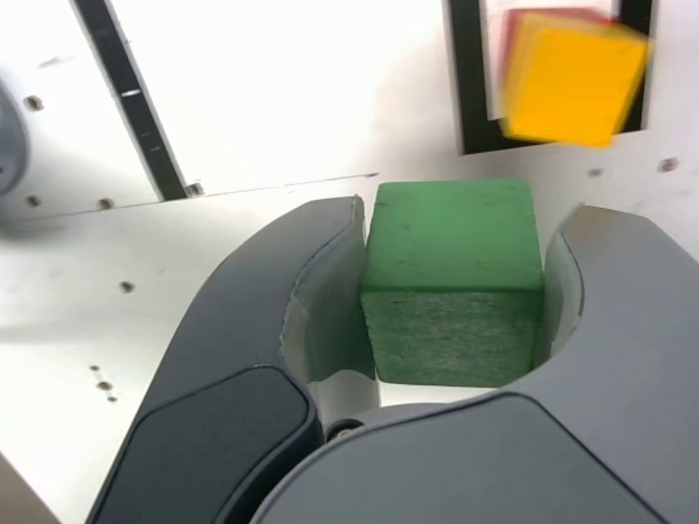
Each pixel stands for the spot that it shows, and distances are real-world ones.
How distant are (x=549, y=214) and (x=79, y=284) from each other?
32.8 centimetres

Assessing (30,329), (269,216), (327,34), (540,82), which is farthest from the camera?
(30,329)

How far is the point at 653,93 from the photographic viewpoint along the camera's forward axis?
254 millimetres

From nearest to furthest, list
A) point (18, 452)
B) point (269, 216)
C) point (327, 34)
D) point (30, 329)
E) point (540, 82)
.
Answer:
point (540, 82)
point (327, 34)
point (269, 216)
point (30, 329)
point (18, 452)

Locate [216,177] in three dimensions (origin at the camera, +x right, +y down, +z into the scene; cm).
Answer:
(-8.1, -5.2, 31.3)

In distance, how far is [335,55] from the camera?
0.867 ft

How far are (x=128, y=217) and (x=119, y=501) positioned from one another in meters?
0.305

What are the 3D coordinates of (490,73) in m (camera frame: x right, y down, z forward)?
(0.073, -0.098, 0.259)

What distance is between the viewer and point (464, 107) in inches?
10.67

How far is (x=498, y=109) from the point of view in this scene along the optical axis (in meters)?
0.269

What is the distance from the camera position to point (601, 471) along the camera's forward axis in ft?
0.173

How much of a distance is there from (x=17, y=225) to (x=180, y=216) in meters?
0.120

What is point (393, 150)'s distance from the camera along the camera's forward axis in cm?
28.9

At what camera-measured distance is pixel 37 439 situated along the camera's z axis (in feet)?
1.622

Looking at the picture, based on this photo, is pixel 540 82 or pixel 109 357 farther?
pixel 109 357

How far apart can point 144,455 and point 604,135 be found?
0.189m

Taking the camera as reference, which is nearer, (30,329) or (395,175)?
(395,175)

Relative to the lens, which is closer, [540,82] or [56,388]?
[540,82]

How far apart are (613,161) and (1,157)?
0.357 m

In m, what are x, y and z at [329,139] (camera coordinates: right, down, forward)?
(-0.011, -0.070, 0.290)

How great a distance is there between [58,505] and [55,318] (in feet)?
0.933

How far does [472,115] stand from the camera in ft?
0.894

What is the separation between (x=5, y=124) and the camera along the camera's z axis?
0.984ft
